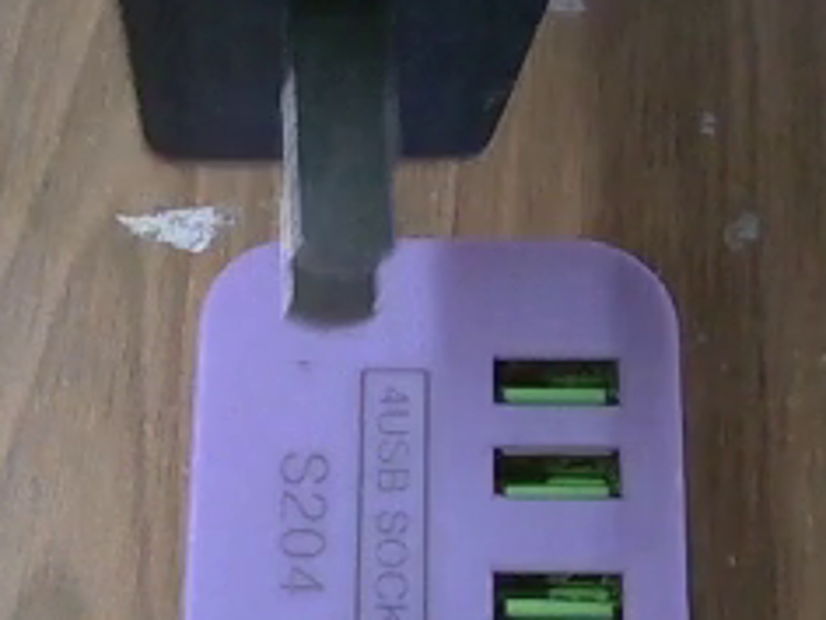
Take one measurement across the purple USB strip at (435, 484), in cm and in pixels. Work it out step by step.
True span ~ 4.8 cm
Edges: (189, 479), (682, 491)
Span in pixels = sqrt((682 - 189)**2 + (491 - 479)**2) = 493 px
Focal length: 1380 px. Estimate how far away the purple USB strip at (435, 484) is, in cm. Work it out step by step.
Depth = focal length * true span / span in pixels = 1380 * 4.8 / 493 = 13.4 cm
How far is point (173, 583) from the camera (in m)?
0.16
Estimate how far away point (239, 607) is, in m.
0.13
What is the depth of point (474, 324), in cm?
13.9
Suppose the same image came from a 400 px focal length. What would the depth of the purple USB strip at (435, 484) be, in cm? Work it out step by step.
Depth = focal length * true span / span in pixels = 400 * 4.8 / 493 = 3.9 cm
